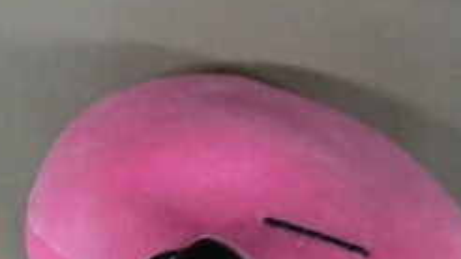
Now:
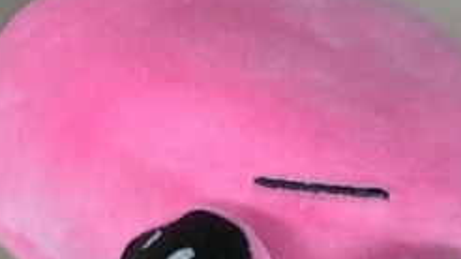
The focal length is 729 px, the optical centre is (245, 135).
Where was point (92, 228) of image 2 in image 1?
moved
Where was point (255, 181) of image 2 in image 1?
moved
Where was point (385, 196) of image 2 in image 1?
moved
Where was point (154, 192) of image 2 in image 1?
moved
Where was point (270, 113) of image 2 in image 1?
moved
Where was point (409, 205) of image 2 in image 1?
moved
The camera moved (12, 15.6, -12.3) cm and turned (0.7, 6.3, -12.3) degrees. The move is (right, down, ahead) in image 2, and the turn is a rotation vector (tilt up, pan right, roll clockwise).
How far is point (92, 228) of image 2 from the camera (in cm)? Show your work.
In image 1: it moved, so can't triangulate
Depth ≈ 21.2 cm
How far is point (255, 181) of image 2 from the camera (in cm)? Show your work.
In image 1: it moved, so can't triangulate
Depth ≈ 21.0 cm
